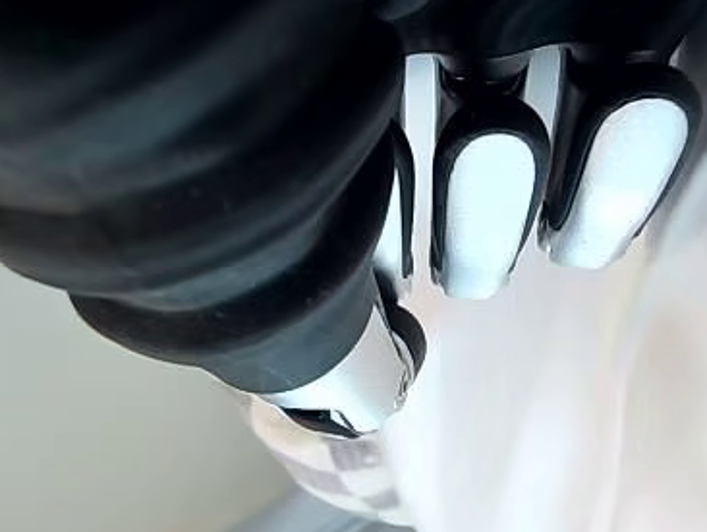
The depth of the spot at pixel <480, 136> is 8.1cm.
Relative to the camera, the spot at pixel <213, 285> sits at a depth of 6.3cm.
The direct distance between the spot at pixel <381, 389> and the spot at pixel <213, 285> works out to 5.7cm.
From the lens, the spot at pixel <107, 242> is about 5.7cm away.
